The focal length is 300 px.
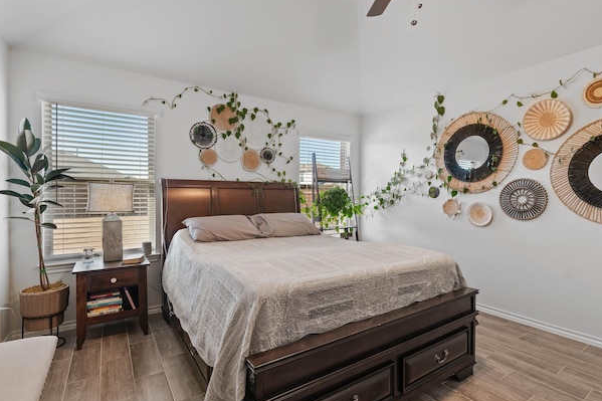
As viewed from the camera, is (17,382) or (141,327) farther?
(141,327)

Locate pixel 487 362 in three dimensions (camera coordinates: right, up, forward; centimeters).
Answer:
(145, -126, 230)

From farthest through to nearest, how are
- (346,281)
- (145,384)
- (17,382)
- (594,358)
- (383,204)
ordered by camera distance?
(383,204), (594,358), (145,384), (346,281), (17,382)

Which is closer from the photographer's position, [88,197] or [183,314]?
[183,314]

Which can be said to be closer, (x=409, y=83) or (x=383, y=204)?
(x=409, y=83)

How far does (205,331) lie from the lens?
5.55 ft

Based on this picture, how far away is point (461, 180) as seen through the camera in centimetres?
358

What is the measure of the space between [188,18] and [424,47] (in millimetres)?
2474

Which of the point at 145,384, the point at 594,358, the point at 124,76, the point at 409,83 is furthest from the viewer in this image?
the point at 409,83

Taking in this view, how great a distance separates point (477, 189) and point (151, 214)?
12.3 ft

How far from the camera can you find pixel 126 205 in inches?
109

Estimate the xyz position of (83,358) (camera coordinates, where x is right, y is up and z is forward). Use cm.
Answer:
(-170, -124, 232)

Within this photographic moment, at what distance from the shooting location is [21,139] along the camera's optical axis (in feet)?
7.60

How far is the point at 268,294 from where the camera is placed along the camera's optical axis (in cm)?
140

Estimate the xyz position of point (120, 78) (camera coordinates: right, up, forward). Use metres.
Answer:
(-1.90, 1.28, 3.13)

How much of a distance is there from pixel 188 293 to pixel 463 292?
196 cm

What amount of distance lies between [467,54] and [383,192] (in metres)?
2.07

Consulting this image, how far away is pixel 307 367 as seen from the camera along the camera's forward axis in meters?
1.41

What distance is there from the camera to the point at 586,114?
2647 millimetres

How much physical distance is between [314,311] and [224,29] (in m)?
2.82

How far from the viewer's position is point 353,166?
16.4ft

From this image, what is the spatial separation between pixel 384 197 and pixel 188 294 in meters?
3.31

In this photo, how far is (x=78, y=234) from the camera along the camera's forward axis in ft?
9.71
